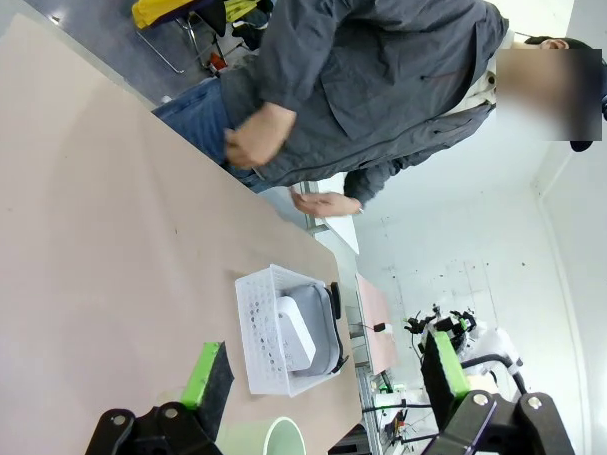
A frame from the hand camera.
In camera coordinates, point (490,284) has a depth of 3.271 meters.
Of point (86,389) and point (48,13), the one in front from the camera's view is point (86,389).
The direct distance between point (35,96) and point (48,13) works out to 1.541 meters.
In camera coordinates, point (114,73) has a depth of 1.624 meters.
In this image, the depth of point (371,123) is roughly 0.695 meters.
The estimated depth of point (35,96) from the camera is 0.291 meters.
